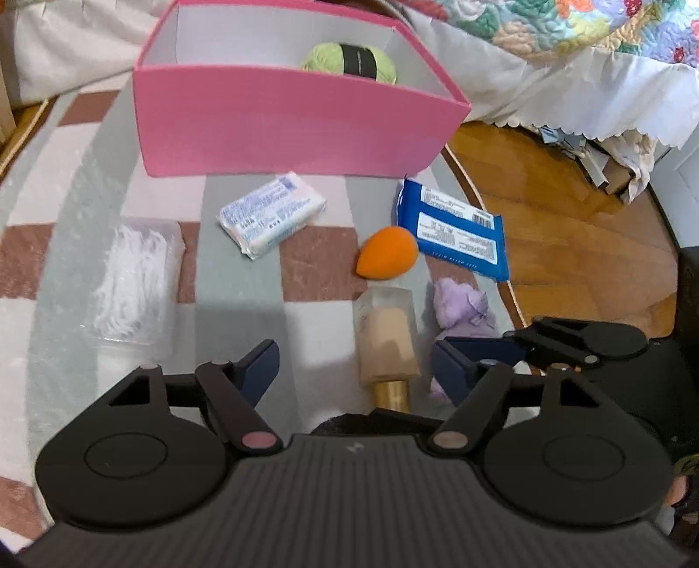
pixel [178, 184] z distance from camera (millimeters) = 237
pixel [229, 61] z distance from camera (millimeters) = 321
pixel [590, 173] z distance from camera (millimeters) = 626
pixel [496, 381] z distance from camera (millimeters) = 83
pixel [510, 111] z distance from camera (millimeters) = 485
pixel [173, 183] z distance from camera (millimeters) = 235
